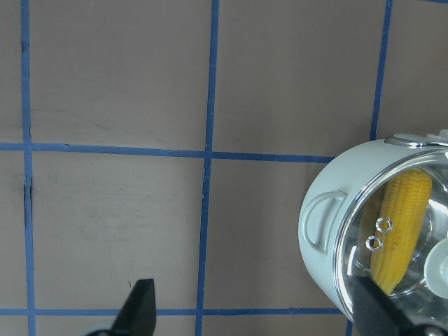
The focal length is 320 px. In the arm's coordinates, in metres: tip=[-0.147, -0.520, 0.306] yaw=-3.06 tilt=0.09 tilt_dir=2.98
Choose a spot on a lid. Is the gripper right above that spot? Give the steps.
Lid: at (393, 241)
Spot straight below the gripper: (215, 182)
Offset right in the picture ~ 0.216 m
Offset up in the picture ~ -0.066 m
Picture right, in the arm's axes = (cos(yaw), sin(yaw)) = (cos(-3.06), sin(-3.06)) = (-0.997, -0.082)
Picture up, in the arm's axes = (-sin(yaw), cos(yaw)) = (0.082, -0.997)
Move = offset right * picture right + offset up * picture up = 0.216 * (-0.997, -0.082) + (-0.066) * (0.082, -0.997) = (-0.221, 0.048) m
Target = tip + move = (-0.147, -0.520) + (-0.221, 0.048) = (-0.368, -0.472) m
Distance to move = sqrt((-0.221)**2 + 0.048**2) = 0.226 m
Lined up (within 0.02 m)? 0.226 >= 0.02, so no
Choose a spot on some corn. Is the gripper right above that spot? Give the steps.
Corn: at (408, 190)
Spot straight below the gripper: (215, 182)
Offset right in the picture ~ 0.228 m
Offset up in the picture ~ -0.001 m
Picture right, in the arm's axes = (cos(yaw), sin(yaw)) = (cos(-3.06), sin(-3.06)) = (-0.997, -0.082)
Picture up, in the arm's axes = (-sin(yaw), cos(yaw)) = (0.082, -0.997)
Move = offset right * picture right + offset up * picture up = 0.228 * (-0.997, -0.082) + (-0.001) * (0.082, -0.997) = (-0.227, -0.018) m
Target = tip + move = (-0.147, -0.520) + (-0.227, -0.018) = (-0.374, -0.538) m
Distance to move = sqrt((-0.227)**2 + (-0.018)**2) = 0.228 m
Lined up (within 0.02 m)? 0.228 >= 0.02, so no
